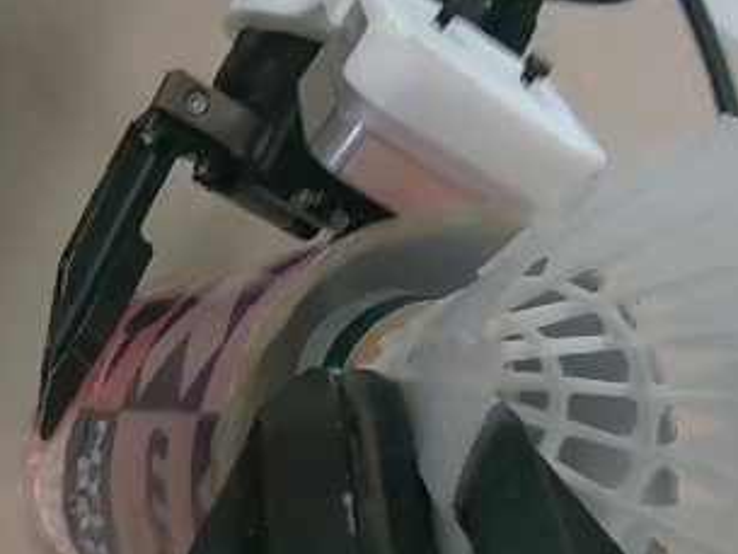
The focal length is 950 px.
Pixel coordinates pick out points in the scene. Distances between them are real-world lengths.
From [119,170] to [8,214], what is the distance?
0.324 feet

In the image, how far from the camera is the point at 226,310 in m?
0.130

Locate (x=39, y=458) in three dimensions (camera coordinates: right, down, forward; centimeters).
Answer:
(-8.1, 4.4, 22.4)

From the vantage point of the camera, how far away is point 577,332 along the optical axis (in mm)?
112

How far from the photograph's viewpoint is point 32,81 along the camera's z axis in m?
0.295

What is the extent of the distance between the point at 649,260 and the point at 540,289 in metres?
0.014

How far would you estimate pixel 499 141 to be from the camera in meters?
0.160

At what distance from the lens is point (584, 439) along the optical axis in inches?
4.32

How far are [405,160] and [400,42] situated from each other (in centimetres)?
2.0

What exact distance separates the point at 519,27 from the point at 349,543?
0.170 m

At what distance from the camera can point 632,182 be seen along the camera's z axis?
4.28 inches

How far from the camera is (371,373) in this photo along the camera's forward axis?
0.084 meters

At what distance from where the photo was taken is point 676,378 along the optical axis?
0.112 meters

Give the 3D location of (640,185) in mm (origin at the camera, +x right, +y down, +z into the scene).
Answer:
(30, -10, 109)

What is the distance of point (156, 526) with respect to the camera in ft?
0.466

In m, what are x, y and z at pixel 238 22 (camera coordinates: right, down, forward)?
(-0.028, -0.054, 0.199)
